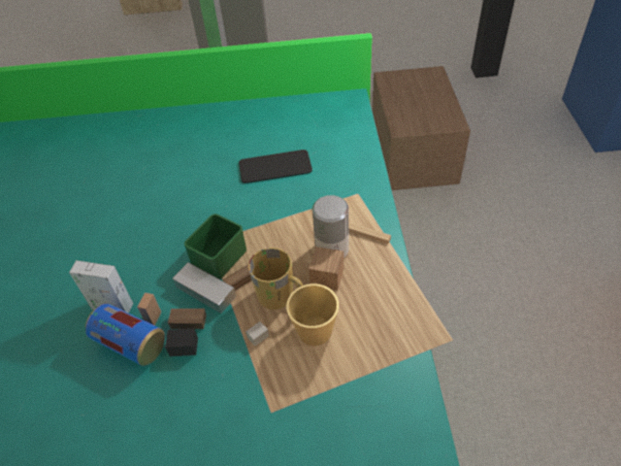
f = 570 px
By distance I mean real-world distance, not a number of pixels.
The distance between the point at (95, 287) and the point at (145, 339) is 141 mm.
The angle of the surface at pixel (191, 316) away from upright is 90 deg.
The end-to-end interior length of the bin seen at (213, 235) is 87 mm.
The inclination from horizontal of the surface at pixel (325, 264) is 0 deg.
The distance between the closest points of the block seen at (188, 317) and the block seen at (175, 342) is 18 mm.
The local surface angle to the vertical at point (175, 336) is 90 deg.
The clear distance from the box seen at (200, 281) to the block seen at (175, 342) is 60 mm.
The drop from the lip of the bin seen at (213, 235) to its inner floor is 60 mm.
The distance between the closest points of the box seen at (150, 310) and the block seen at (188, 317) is 25 mm.
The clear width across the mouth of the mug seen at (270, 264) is 70 mm.
